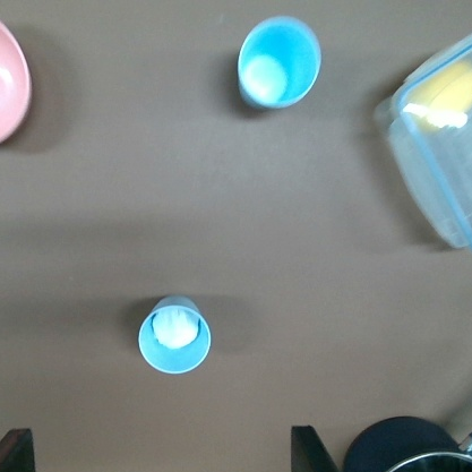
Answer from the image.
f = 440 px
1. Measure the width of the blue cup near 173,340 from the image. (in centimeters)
~8.7 cm.
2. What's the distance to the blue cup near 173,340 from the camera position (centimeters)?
~52.6 cm.
